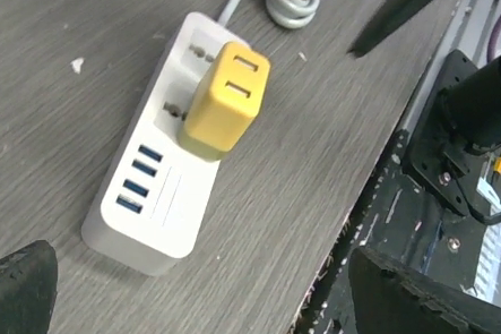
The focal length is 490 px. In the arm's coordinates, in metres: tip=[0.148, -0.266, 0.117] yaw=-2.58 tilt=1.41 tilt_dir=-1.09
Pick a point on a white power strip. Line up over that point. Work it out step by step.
White power strip: pixel (141, 222)
Spot straight below the gripper: (105, 331)
Offset right in the image ≈ 0.002 m
Offset up in the image ≈ 0.043 m
Image right, in the arm's axes = (cos(yaw), sin(yaw)) = (cos(-2.58), sin(-2.58)) = (-0.846, -0.533)
Image up, in the arm's axes = (-sin(yaw), cos(yaw)) = (0.533, -0.846)
Move = offset right × image right + offset up × image up = 0.002 × (-0.846, -0.533) + 0.043 × (0.533, -0.846) = (0.021, -0.037) m
Target = tip + move = (0.148, -0.266) + (0.021, -0.037) = (0.169, -0.303) m
Distance to move = √(0.021² + (-0.037)²) = 0.043 m
Already lined up (within 0.02 m)? 0.043 ≥ 0.02, so no
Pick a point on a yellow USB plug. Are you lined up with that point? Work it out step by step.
Yellow USB plug: pixel (229, 96)
Spot straight below the gripper: (105, 331)
Offset right in the image ≈ 0.023 m
Offset up in the image ≈ 0.089 m
Image right, in the arm's axes = (cos(yaw), sin(yaw)) = (cos(-2.58), sin(-2.58)) = (-0.846, -0.533)
Image up, in the arm's axes = (-sin(yaw), cos(yaw)) = (0.533, -0.846)
Move = offset right × image right + offset up × image up = 0.023 × (-0.846, -0.533) + 0.089 × (0.533, -0.846) = (0.028, -0.088) m
Target = tip + move = (0.148, -0.266) + (0.028, -0.088) = (0.176, -0.354) m
Distance to move = √(0.028² + (-0.088)²) = 0.092 m
Lined up (within 0.02 m)? 0.092 ≥ 0.02, so no
